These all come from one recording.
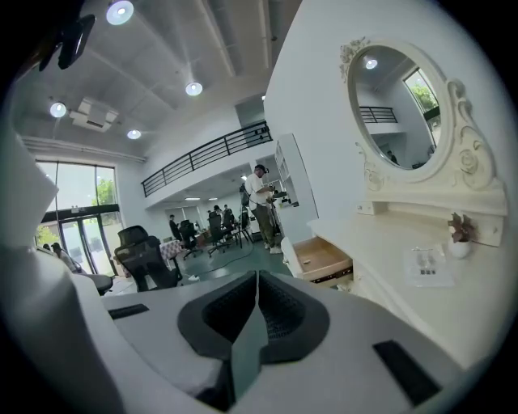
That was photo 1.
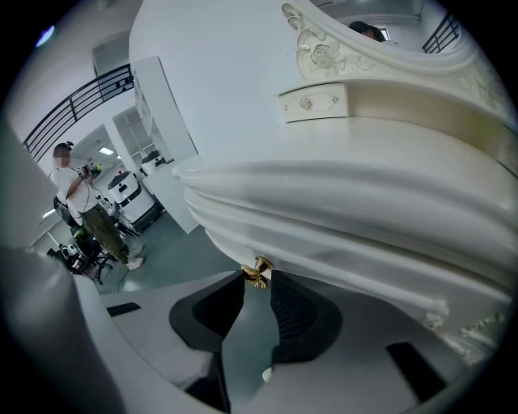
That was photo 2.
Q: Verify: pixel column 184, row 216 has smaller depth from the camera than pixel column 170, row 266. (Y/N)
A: N
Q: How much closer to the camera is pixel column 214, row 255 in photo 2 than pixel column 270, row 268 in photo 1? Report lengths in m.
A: 0.74 m
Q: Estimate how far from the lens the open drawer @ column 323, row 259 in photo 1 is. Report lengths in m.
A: 0.55 m
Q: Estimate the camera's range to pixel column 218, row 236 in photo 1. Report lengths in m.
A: 3.19 m
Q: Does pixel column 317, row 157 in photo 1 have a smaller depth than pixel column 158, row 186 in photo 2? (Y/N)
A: N
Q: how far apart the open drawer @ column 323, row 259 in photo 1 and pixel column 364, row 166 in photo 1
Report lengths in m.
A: 0.60 m
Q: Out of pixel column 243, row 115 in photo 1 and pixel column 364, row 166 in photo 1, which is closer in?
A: Pixel column 364, row 166 in photo 1
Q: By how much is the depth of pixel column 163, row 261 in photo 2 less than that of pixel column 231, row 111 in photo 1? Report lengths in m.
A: 2.91 m
